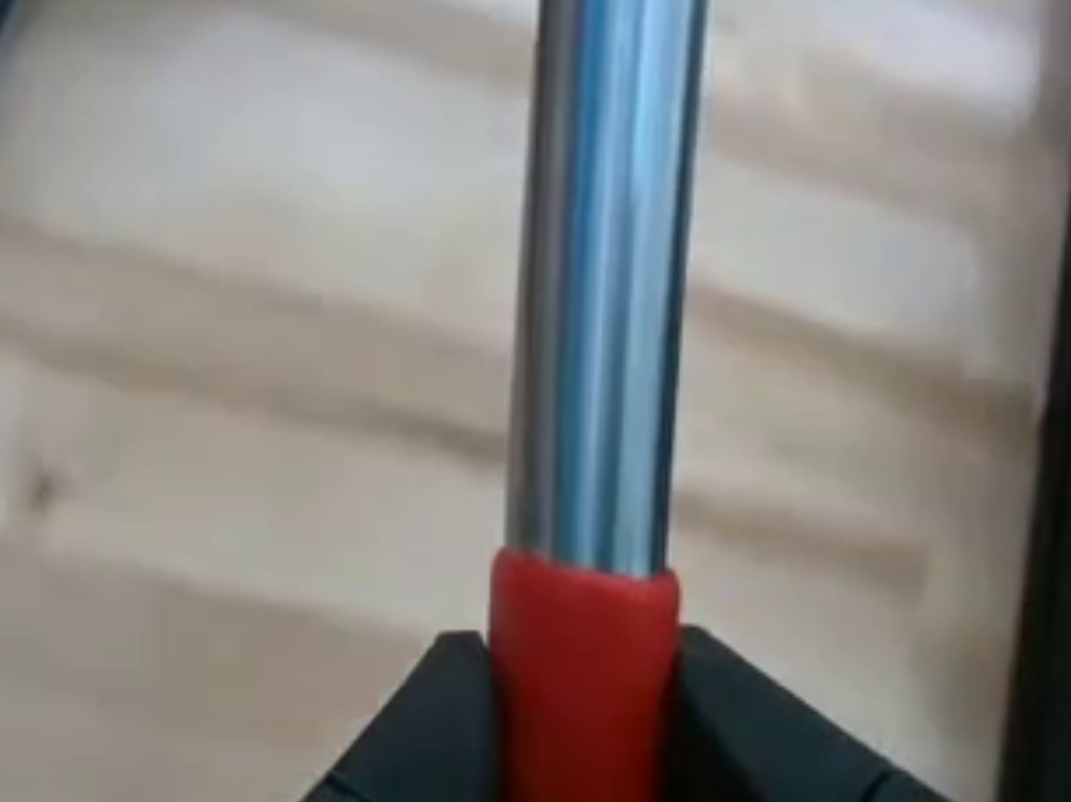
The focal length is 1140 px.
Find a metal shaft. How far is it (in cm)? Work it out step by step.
Location: (572, 509)
Edges: (528, 215), (688, 227)
Apparent size = √((688 - 528)² + (227 - 215)²) = 160 px
True size ≈ 1.3 cm
Depth = focal length × true size / apparent size = 1140 × 1.3 / 160 = 9.3 cm
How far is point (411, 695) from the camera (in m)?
0.089
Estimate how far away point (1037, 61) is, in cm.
27.2
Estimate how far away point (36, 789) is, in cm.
20.2
